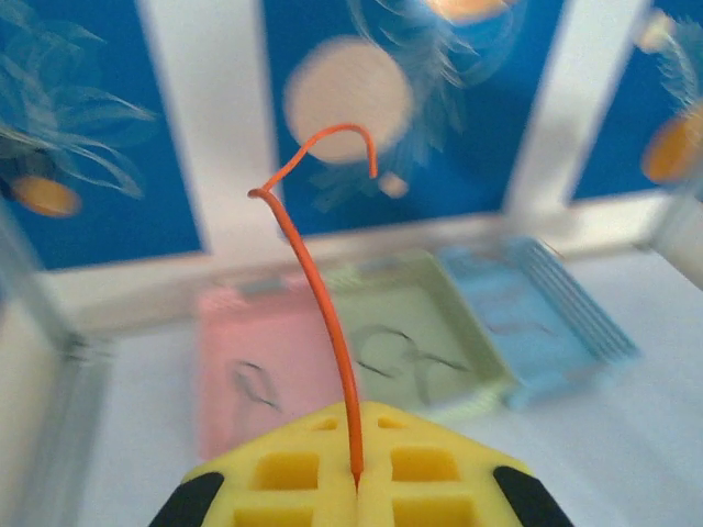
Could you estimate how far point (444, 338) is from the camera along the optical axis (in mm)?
742

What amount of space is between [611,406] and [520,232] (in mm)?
351

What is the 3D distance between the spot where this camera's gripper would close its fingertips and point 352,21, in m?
0.55

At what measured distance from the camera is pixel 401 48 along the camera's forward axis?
0.57 meters

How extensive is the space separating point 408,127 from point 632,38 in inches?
14.03

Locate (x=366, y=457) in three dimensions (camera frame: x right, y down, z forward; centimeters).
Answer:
(0.2, 3.1, 6.8)

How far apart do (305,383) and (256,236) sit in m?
0.25

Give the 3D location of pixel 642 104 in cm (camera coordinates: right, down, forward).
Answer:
(48.8, -26.6, 71.9)

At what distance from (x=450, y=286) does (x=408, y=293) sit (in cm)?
10.5

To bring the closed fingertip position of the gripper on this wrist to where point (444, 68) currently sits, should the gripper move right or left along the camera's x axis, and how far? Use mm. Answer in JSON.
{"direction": "right", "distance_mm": 127}

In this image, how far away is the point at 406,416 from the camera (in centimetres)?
8.2

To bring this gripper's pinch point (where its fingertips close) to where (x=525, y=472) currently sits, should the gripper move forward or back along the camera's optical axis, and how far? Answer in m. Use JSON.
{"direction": "back", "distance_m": 0.031}

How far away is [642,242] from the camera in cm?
96.3

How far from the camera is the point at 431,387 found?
2.209ft

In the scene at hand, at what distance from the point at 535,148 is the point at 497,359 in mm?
363

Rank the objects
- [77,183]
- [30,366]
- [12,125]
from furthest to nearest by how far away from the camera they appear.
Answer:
[30,366] → [77,183] → [12,125]

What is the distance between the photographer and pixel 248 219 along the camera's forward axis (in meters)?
0.69

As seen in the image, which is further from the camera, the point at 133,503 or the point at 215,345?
the point at 215,345

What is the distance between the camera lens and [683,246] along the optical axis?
906mm

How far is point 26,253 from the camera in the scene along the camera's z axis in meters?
0.63

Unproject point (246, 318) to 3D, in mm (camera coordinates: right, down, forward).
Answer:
(-184, 98, 753)

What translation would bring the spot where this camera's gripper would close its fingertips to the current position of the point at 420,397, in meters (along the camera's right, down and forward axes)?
(0.102, 0.171, 0.565)

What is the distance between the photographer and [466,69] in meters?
0.61

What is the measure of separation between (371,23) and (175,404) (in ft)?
1.97

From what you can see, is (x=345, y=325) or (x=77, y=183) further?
(x=345, y=325)

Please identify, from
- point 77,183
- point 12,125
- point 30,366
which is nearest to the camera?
point 12,125

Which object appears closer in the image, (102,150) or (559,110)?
(102,150)
